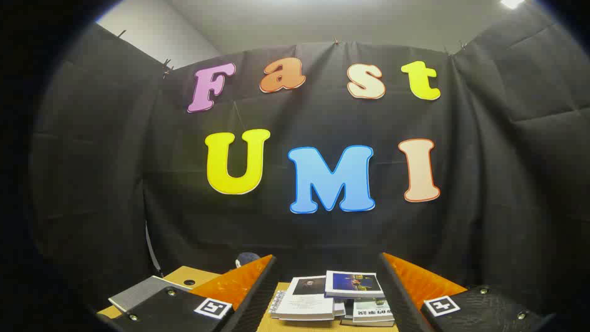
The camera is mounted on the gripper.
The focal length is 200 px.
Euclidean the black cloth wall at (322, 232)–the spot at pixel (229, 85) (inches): 39
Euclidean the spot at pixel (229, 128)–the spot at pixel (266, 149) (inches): 10
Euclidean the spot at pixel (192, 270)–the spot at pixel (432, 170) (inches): 55
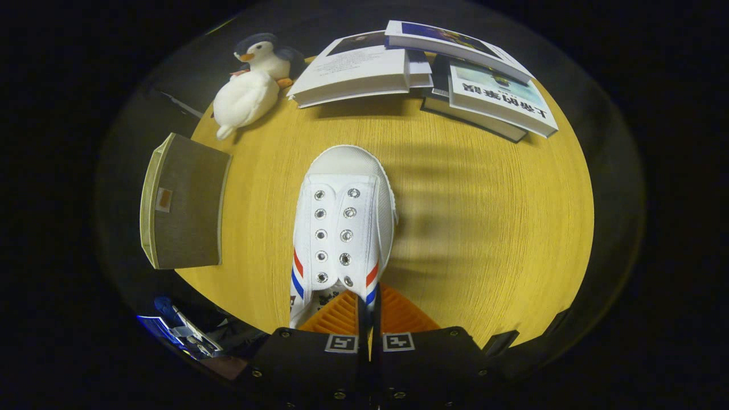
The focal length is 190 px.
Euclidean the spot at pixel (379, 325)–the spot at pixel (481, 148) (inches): 11
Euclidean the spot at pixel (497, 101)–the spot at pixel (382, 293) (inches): 11
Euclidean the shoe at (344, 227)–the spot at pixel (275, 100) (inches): 15
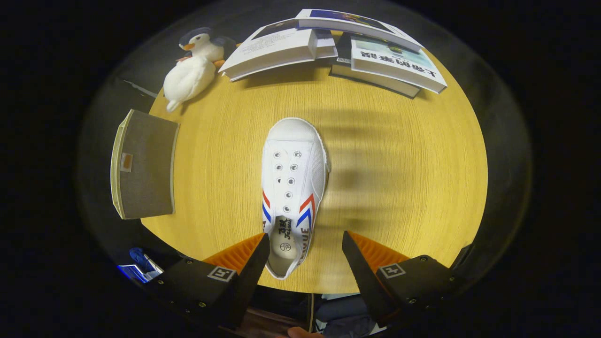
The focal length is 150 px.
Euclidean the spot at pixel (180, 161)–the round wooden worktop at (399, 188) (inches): 18
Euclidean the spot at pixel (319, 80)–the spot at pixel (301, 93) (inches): 2
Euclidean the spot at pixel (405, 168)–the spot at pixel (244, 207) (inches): 11
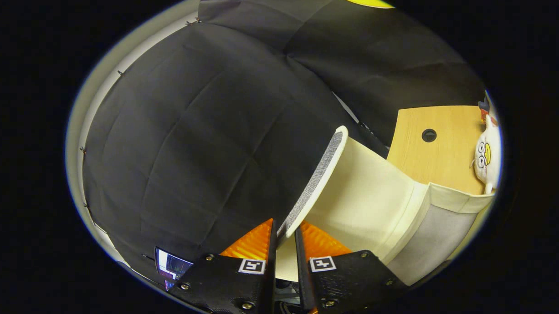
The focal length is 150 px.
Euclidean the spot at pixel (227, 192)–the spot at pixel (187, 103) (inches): 19
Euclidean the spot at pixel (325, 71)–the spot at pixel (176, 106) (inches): 28
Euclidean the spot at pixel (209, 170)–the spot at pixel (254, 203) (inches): 10
